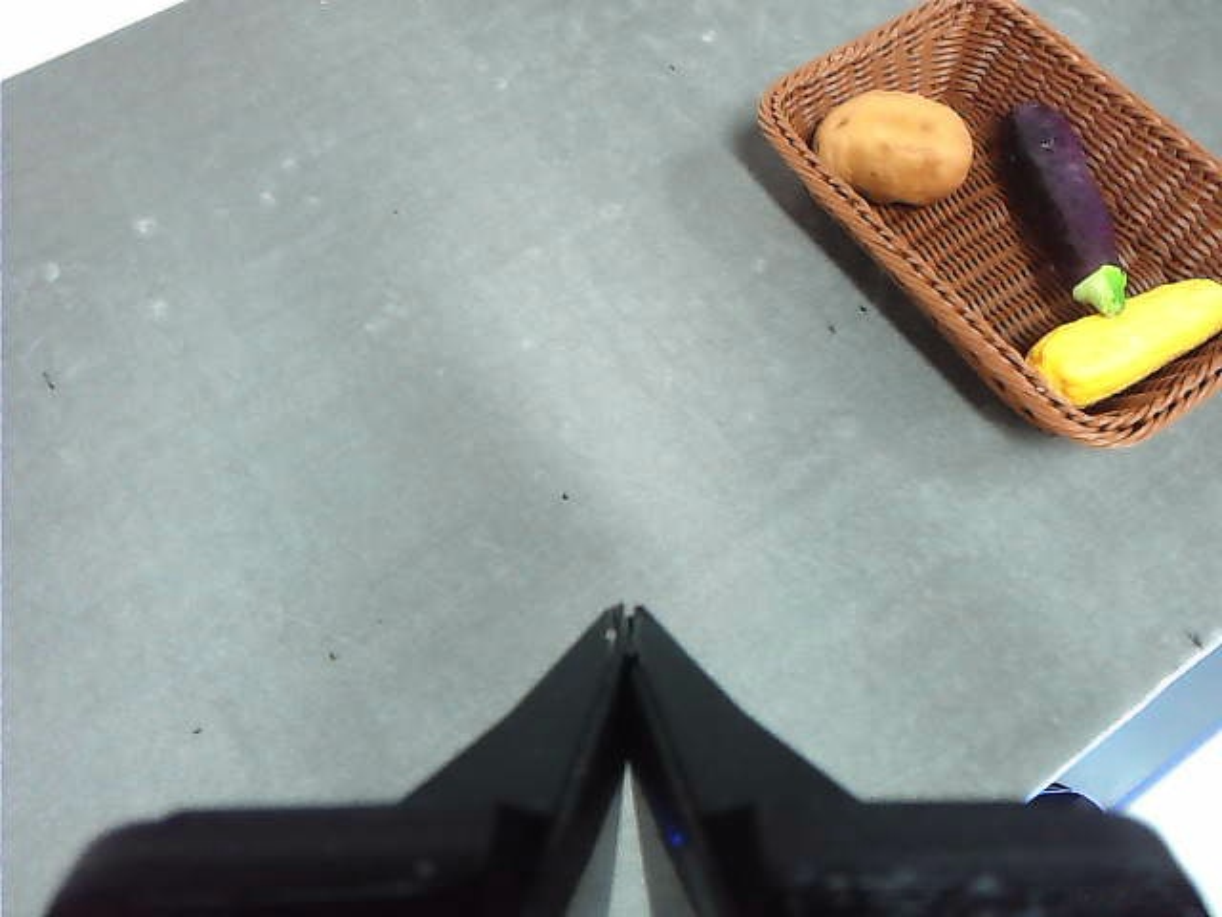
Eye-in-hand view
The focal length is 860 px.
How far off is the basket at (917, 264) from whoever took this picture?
47.1 cm
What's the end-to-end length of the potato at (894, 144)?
9.3 cm
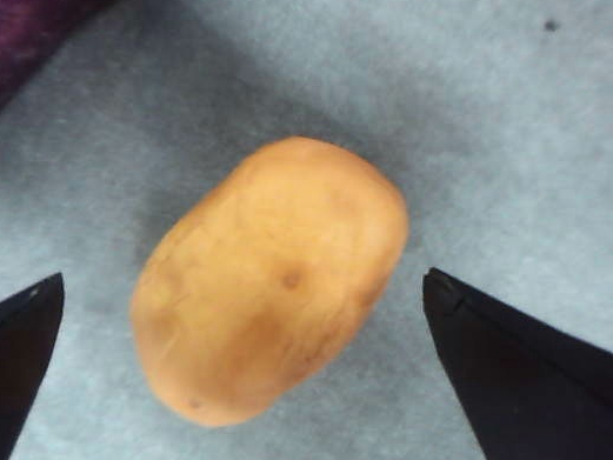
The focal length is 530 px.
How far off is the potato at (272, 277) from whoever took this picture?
13.2 cm
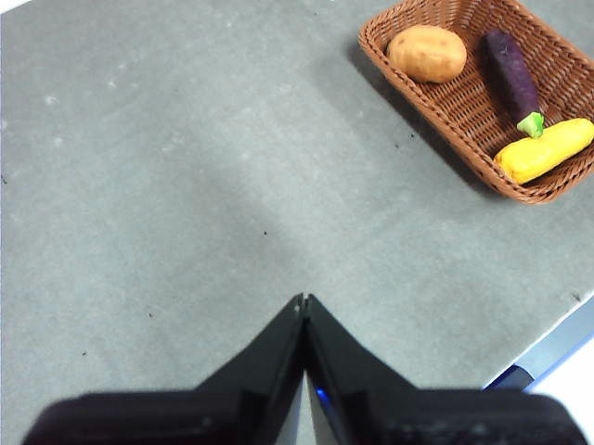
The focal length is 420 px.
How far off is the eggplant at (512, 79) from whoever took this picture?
48.7 cm
